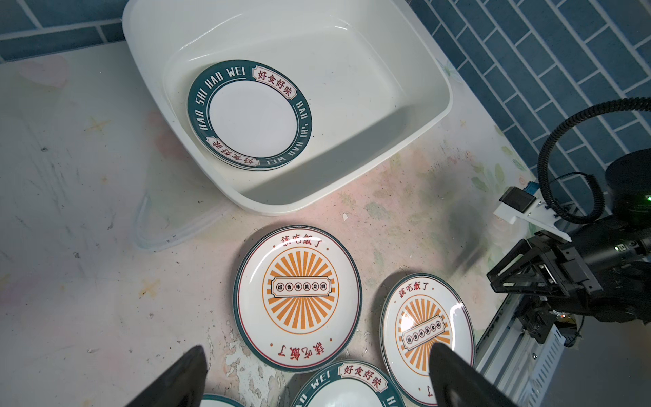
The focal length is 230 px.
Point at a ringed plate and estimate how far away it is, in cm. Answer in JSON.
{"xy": [351, 383], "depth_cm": 30.6}
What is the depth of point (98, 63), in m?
0.324
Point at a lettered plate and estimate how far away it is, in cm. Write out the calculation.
Location: (297, 295)
Edge pixels: (234, 292), (361, 304)
Size in pixels = sqrt((361 - 234)**2 + (304 - 292)**2) = 128 px
Physical size ~ 17.8 cm
Distance = focal length * physical size / size in pixels = 230 * 17.8 / 128 = 32.0 cm
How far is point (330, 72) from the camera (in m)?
0.447
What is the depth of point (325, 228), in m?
0.366
